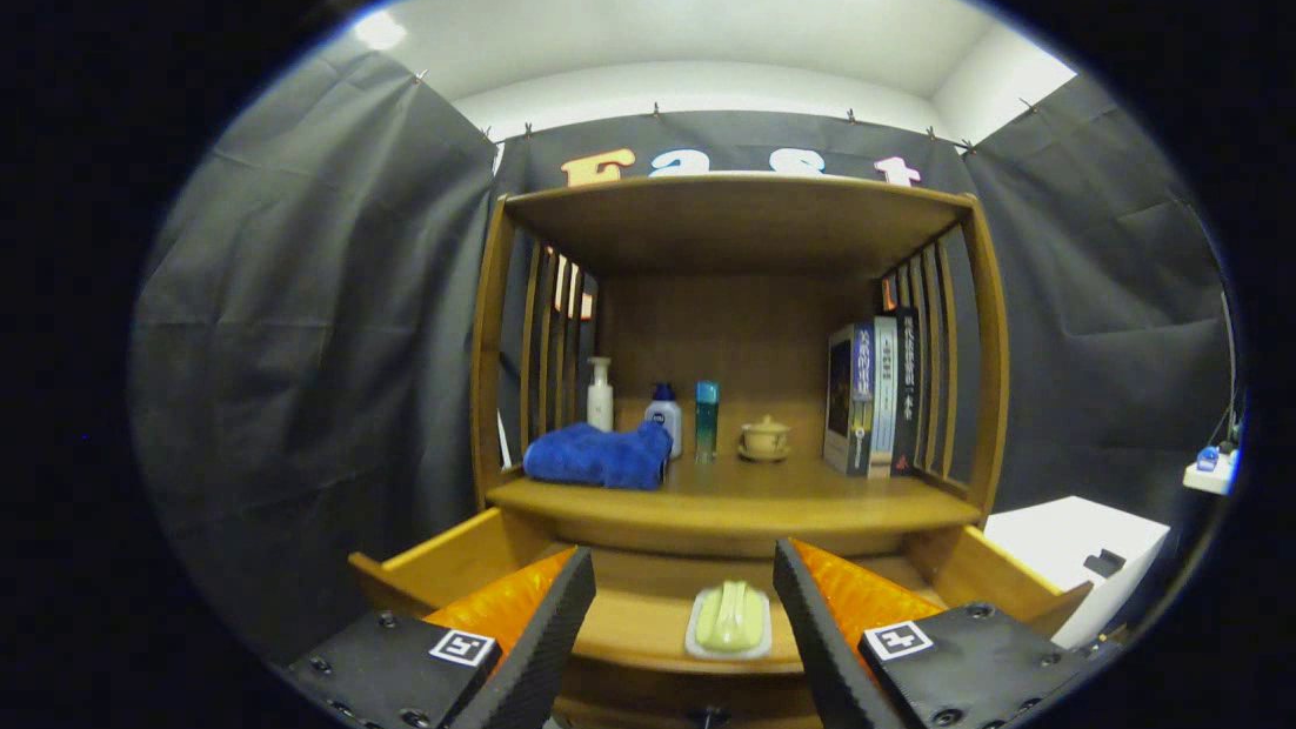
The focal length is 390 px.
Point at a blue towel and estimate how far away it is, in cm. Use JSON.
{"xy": [578, 454], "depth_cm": 44.1}
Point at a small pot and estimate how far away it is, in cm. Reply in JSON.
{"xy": [766, 436], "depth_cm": 62.2}
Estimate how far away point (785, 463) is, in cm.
62.4
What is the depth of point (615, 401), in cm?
75.3
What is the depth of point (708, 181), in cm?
35.9
